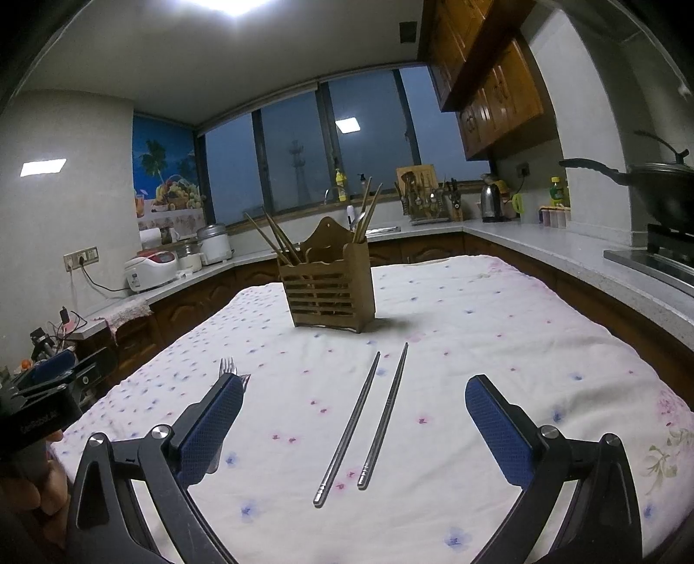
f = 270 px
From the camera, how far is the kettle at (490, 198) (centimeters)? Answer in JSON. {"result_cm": 130.5}
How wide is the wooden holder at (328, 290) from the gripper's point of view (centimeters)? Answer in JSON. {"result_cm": 15.8}
